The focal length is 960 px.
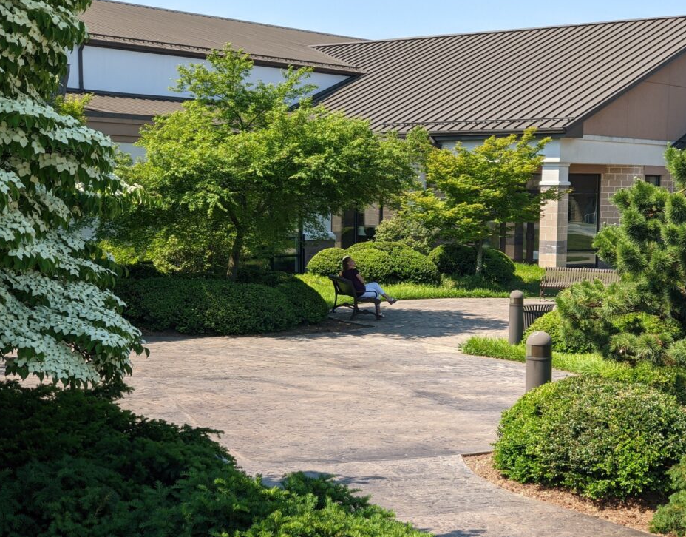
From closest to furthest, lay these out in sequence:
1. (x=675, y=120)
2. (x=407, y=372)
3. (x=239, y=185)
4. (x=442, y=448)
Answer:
1. (x=442, y=448)
2. (x=407, y=372)
3. (x=239, y=185)
4. (x=675, y=120)

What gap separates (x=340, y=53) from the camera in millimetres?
39339

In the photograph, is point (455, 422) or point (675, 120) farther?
point (675, 120)

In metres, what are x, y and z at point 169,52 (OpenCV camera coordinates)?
(-5.31, -6.62, 29.44)

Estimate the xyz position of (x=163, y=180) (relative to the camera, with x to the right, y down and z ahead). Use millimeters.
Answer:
(-3202, -1565, 17181)

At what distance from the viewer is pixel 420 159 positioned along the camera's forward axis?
25744 millimetres

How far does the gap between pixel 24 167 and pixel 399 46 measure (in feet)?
112

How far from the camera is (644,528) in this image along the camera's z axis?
7.55m

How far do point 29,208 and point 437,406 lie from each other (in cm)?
672

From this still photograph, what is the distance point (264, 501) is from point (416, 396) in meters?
6.50

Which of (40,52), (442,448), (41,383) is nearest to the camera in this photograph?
(40,52)

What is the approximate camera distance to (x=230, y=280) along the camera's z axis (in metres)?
19.2

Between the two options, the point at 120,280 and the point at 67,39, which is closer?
the point at 67,39

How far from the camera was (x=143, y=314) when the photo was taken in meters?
17.3

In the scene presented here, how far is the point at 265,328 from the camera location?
17.5 m

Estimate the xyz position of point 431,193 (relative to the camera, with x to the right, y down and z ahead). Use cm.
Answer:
(238, -203, 2605)

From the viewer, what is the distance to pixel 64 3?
6.42 metres

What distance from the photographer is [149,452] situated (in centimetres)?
688

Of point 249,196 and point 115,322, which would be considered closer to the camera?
point 115,322

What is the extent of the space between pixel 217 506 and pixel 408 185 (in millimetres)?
14493

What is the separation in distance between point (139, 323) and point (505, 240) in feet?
54.7

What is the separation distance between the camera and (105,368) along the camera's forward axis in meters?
6.86

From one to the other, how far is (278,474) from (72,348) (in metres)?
2.42
